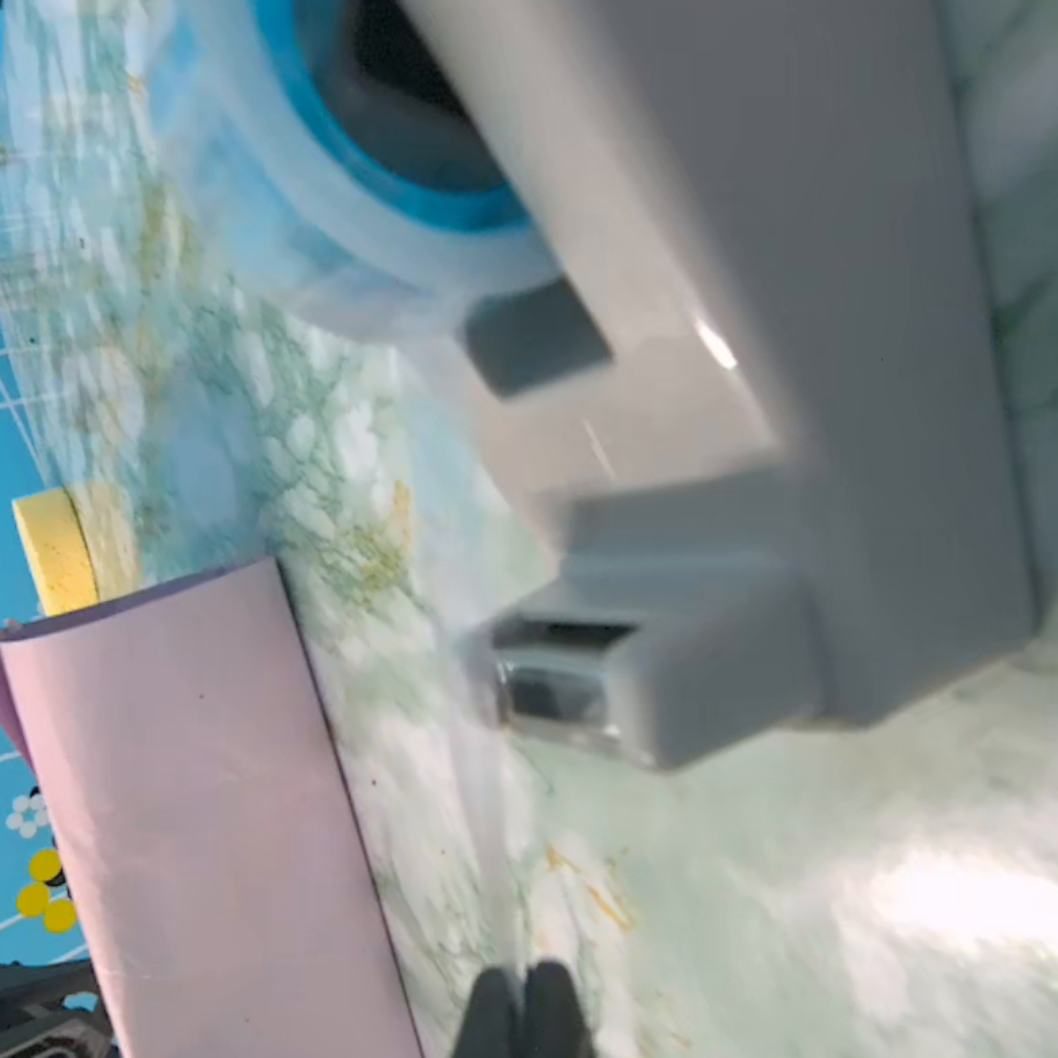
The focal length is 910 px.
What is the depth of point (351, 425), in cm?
22.1
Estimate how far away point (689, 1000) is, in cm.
16.3
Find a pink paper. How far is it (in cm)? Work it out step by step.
Pixel: (152, 696)
Endpoints: (106, 1000), (380, 915)
Size in pixels = sqrt((380 - 106)^2 + (1000 - 915)^2) = 287 px
Real size: about 8.3 cm
Depth = focal length * real size / size in pixels = 910 * 8.3 / 287 = 26.3 cm
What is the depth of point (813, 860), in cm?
12.8
